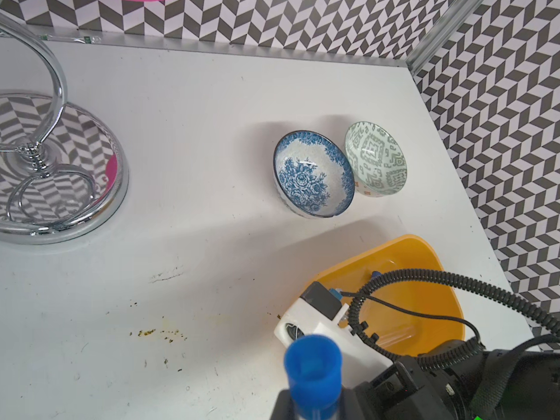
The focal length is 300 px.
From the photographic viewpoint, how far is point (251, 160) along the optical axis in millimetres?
436

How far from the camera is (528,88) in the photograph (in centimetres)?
55.3

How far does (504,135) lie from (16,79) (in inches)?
30.98

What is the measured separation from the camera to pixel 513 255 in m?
0.61

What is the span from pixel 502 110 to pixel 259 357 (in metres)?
0.64

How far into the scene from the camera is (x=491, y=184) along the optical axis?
62.7 cm

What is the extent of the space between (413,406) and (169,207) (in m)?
0.31

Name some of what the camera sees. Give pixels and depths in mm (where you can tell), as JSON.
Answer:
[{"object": "blue cap", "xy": [312, 371], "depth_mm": 79}, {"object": "chrome wire rack", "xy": [27, 174]}, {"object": "yellow tray", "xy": [425, 309]}]

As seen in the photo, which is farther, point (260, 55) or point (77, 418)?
point (260, 55)

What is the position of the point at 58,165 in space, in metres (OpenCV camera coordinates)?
(-0.225, -0.042, 0.318)

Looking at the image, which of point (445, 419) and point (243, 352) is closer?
point (445, 419)

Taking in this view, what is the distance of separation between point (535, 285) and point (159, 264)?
71.6cm

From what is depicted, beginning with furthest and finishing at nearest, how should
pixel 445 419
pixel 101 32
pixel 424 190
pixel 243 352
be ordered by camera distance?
pixel 424 190 > pixel 101 32 > pixel 243 352 > pixel 445 419

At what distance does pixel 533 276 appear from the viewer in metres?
0.59

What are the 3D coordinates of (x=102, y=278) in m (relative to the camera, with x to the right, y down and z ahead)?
(-0.179, 0.066, 0.310)

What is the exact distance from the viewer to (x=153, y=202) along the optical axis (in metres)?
0.36

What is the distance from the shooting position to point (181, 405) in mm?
295

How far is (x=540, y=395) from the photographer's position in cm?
16.5
